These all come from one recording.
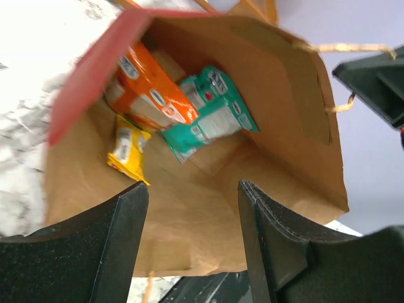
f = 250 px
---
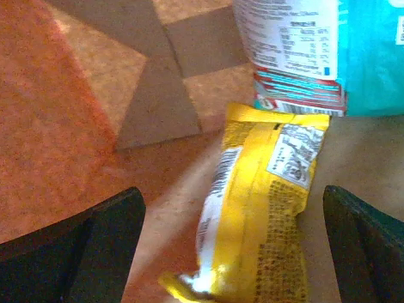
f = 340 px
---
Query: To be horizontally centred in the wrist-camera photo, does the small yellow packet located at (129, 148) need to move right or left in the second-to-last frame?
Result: right
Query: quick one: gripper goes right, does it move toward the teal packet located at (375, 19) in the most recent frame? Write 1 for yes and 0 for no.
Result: 1
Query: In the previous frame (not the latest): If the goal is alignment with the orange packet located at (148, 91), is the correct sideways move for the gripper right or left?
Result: left
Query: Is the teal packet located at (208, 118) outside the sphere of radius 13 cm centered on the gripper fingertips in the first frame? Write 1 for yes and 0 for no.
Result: 1
